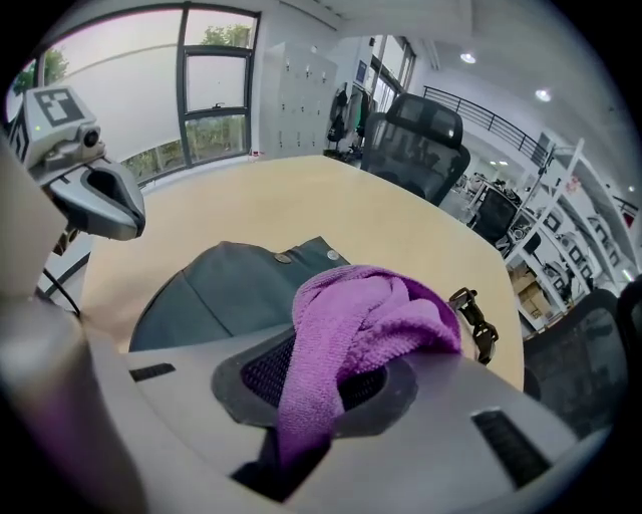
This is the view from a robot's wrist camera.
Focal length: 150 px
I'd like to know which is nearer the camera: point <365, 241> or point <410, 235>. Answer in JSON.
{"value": "point <365, 241>"}

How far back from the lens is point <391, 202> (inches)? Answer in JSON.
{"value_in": 17.7}

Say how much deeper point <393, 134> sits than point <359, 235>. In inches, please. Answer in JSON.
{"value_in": 10.0}

